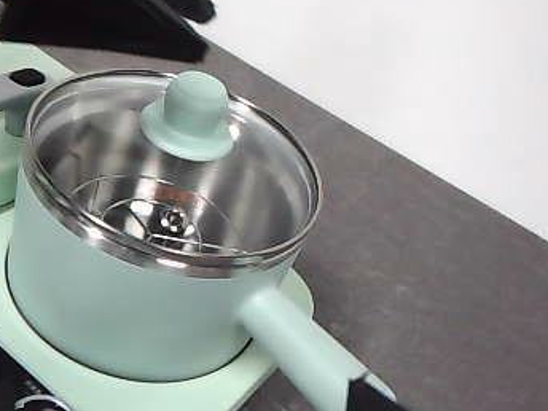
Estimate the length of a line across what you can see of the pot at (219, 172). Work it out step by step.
Physical size ≈ 16.3 cm
Edges: (176, 380), (249, 103)
Size in the image = √((249 − 176)² + (380 − 103)²) = 286 px
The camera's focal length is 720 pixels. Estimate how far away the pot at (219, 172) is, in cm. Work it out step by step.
Distance from the camera = focal length × physical size ÷ size in the image = 720 × 16.3 ÷ 286 = 41.0 cm
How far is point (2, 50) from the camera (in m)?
0.516
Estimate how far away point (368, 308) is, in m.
0.555
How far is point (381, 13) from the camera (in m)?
0.721
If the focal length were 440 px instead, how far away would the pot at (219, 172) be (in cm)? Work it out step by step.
Distance from the camera = focal length × physical size ÷ size in the image = 440 × 16.3 ÷ 286 = 25.1 cm
